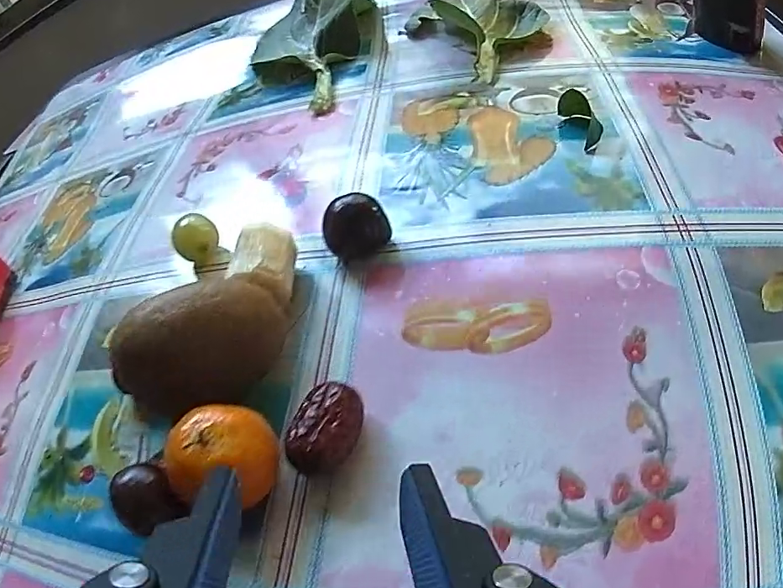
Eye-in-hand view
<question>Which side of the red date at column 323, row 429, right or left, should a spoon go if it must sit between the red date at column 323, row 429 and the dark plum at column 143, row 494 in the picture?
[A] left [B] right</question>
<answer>A</answer>
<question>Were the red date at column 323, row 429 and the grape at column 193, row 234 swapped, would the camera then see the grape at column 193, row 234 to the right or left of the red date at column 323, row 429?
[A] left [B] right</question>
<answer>B</answer>
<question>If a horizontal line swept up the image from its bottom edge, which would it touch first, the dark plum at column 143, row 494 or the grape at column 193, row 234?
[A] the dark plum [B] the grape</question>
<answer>A</answer>
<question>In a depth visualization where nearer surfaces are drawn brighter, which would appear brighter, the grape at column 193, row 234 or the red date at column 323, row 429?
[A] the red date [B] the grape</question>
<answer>A</answer>
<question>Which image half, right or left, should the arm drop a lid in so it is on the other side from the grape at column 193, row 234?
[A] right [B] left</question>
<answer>A</answer>
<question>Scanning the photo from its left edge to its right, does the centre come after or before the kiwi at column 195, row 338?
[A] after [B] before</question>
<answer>A</answer>
